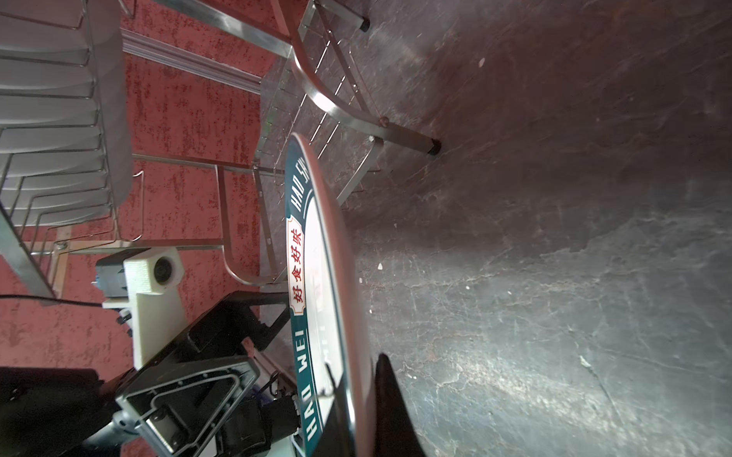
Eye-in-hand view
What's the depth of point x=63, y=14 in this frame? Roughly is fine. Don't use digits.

Fifteen centimetres

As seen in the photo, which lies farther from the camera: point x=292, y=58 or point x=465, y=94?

Point x=465, y=94

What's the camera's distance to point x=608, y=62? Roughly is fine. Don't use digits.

Eighteen centimetres

